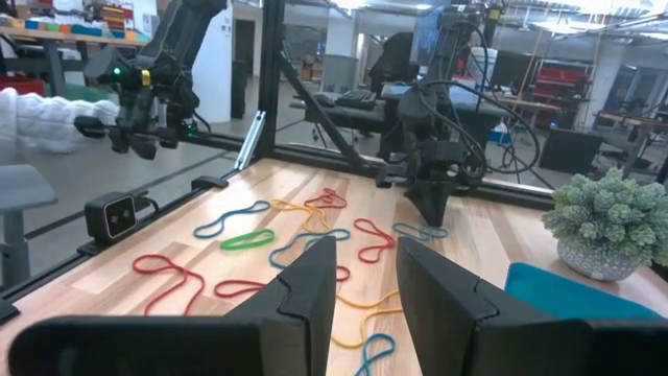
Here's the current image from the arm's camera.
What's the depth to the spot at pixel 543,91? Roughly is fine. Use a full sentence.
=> The spot at pixel 543,91 sits 341 cm from the camera.
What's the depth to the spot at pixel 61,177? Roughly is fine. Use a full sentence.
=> The spot at pixel 61,177 sits 246 cm from the camera.
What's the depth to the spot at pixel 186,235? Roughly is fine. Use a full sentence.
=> The spot at pixel 186,235 sits 44 cm from the camera.
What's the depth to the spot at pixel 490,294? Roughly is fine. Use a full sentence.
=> The spot at pixel 490,294 sits 7 cm from the camera.
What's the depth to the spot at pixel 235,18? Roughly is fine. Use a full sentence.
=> The spot at pixel 235,18 sits 401 cm from the camera.
